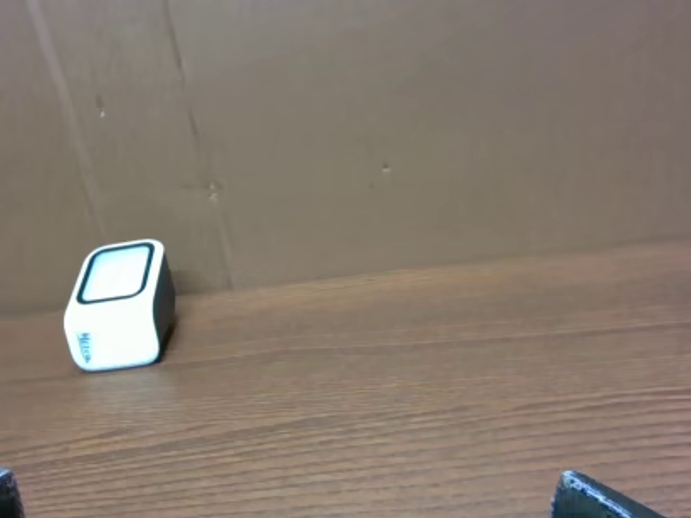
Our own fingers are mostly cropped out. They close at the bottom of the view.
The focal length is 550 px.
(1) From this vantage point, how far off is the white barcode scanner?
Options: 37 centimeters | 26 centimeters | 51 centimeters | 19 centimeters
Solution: 51 centimeters
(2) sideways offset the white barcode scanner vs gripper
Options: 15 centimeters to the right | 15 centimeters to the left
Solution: 15 centimeters to the left
